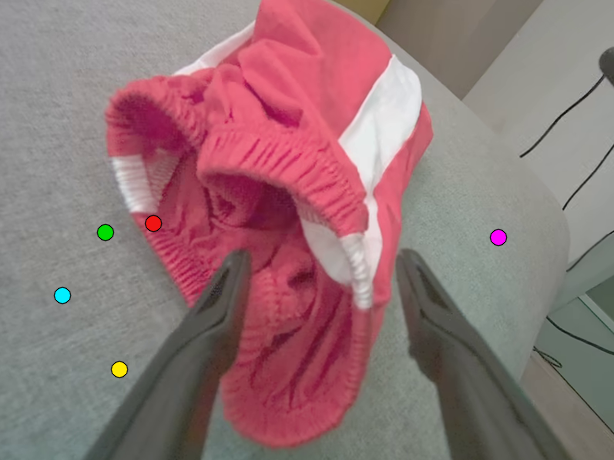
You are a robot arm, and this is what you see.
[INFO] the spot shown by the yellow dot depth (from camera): 0.113 m.
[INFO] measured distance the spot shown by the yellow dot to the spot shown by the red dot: 0.048 m.
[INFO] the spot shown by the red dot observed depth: 0.131 m.
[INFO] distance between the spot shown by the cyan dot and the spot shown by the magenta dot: 0.322 m.
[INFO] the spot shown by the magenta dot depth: 0.326 m.
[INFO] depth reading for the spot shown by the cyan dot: 0.114 m.
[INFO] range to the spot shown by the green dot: 0.132 m.
